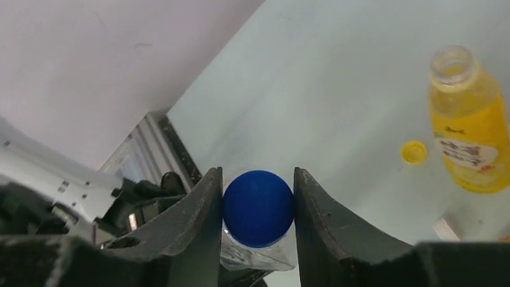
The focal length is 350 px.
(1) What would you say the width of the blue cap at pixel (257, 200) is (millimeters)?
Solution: About 26 mm.
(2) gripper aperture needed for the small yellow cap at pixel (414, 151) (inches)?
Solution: I'd say 1.2 in.
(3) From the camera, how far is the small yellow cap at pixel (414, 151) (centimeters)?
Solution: 44.1 cm or so.
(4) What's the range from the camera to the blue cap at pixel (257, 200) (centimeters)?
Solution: Approximately 12.9 cm.
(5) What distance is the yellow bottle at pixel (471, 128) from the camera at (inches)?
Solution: 10.5 in from the camera.
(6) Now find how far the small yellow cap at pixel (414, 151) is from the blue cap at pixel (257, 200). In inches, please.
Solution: It's about 14.4 in.
